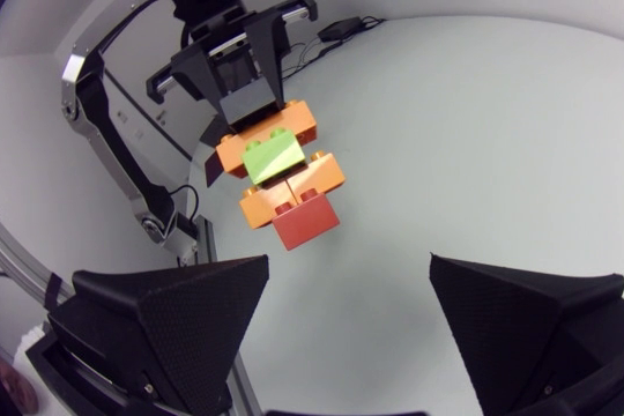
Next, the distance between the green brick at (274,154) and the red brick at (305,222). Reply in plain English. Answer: About 40 mm apart.
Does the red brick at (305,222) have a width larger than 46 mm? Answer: no
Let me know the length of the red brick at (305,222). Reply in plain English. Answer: Roughly 31 mm at its longest.
